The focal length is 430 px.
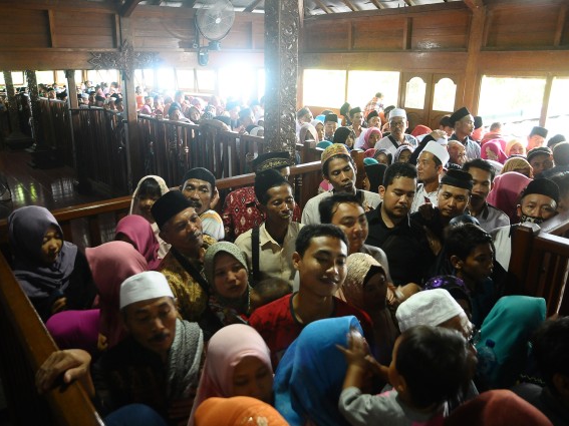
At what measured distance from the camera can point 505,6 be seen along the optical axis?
343 inches

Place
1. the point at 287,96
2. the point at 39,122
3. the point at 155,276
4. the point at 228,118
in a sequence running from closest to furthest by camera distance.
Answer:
the point at 155,276 < the point at 287,96 < the point at 228,118 < the point at 39,122

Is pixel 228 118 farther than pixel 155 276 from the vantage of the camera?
Yes

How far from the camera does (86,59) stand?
7738 mm

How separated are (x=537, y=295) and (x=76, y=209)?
3164mm

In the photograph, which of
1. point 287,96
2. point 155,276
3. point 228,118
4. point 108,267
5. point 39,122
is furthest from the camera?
point 39,122

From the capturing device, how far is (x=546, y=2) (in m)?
8.14

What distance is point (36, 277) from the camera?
100 inches

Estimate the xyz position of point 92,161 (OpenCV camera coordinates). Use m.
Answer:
(-4.15, -1.11, 9.10)

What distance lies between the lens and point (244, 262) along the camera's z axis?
2.39m

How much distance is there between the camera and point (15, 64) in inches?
279

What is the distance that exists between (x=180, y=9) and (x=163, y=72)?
9748 mm

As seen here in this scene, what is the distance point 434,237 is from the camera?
328 centimetres

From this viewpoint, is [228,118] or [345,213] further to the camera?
[228,118]

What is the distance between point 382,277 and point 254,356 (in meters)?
0.95

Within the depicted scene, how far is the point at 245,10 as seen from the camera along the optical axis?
11.0 m

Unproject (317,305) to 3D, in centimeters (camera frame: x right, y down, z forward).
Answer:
(16, 45, 207)

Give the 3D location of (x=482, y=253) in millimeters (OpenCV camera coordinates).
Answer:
(1138, 231, 2492)

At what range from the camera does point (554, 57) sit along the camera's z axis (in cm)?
813

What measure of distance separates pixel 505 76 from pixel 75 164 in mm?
9539

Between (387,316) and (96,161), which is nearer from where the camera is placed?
(387,316)

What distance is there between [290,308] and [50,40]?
7.54 meters

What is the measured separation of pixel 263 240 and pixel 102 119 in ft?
22.8
